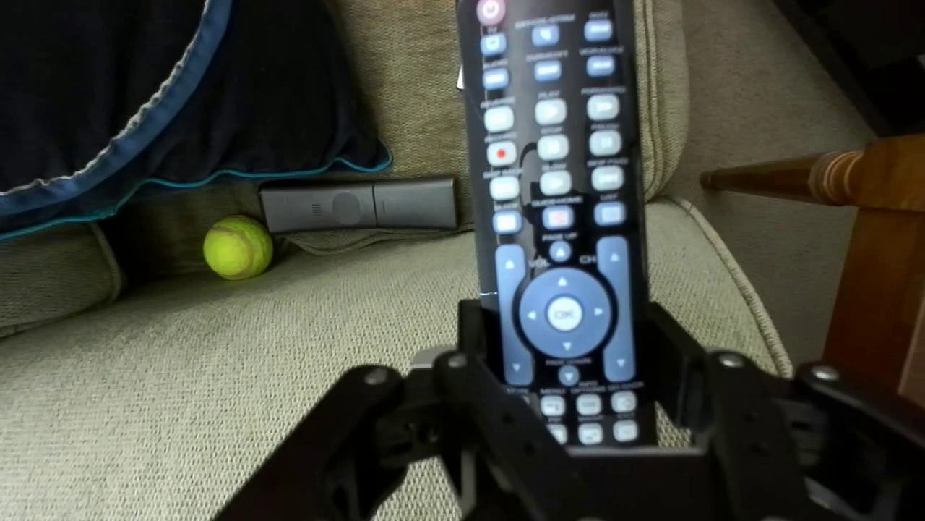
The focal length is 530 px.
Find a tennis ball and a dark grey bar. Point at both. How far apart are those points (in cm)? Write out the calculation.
Tennis ball: pixel (238, 248), depth ≈ 50.9 cm
Dark grey bar: pixel (357, 205), depth ≈ 51.2 cm
Gap in the image plane ≈ 12.0 cm
Depth gap = 51.2 - 50.9 = 0.3 cm
Distance = √(gap in the image plane² + depth gap²) = √(12.0² + 0.3²) = 12.0 cm
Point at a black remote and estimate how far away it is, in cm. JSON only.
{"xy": [556, 181], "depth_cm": 14.9}
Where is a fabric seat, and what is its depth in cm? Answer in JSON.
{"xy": [181, 376], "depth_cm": 34.0}
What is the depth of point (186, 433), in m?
0.309
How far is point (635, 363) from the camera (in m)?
0.153
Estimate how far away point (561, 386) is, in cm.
15.5
